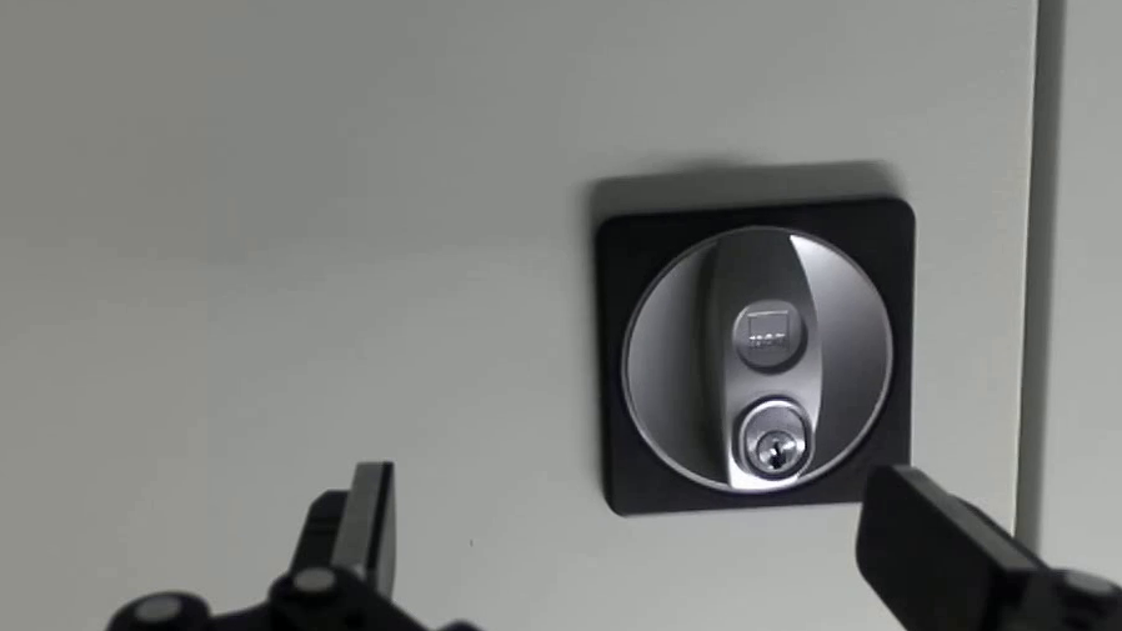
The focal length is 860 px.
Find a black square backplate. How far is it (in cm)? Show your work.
Position in the image: (870, 226)
Opposite edges: (600, 365), (911, 347)
Apparent size = √((911 - 600)² + (365 - 347)²) = 312 px
Physical size ≈ 8.7 cm
Depth = focal length · physical size / apparent size = 860 · 8.7 / 312 = 24.0 cm
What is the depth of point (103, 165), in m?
0.235
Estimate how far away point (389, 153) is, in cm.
23.4
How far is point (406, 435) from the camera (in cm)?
24.7
